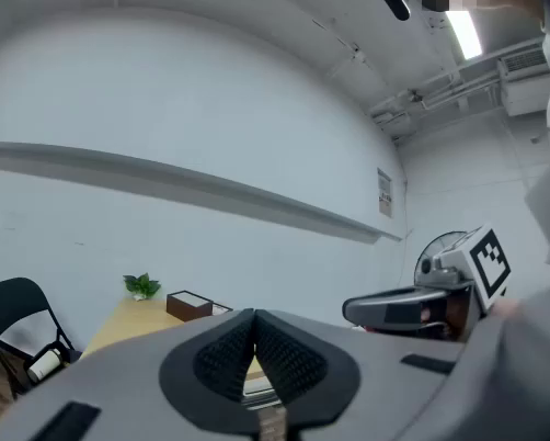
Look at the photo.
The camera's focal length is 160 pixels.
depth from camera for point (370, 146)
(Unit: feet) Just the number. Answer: 6.5
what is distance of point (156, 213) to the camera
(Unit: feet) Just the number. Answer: 2.7
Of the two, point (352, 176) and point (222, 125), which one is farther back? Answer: point (352, 176)
